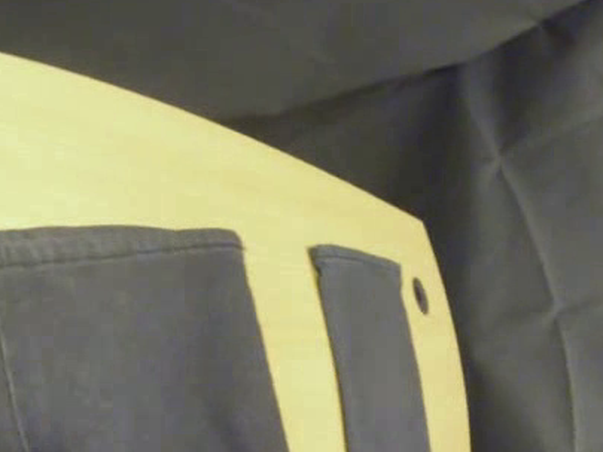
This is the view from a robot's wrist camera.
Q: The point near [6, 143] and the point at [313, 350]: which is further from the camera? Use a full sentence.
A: Of the point near [6, 143] and the point at [313, 350], the one with the larger depth is the point at [313, 350].
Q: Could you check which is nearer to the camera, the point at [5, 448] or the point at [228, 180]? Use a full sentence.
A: Of the point at [5, 448] and the point at [228, 180], nearest the camera position is the point at [5, 448].
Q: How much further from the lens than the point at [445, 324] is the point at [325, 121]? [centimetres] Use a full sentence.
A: Taking the point at [445, 324] as the reference, the point at [325, 121] is farther away by 45.8 cm.
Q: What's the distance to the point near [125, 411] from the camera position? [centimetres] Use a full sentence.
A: The point near [125, 411] appears at a camera distance of 21.6 cm.
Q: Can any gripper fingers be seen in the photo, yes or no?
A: No
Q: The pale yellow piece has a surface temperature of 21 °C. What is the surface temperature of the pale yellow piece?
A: Its surface temperature is 21 °C.
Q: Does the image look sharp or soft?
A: Soft
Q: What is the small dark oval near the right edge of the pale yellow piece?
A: A small dark hole
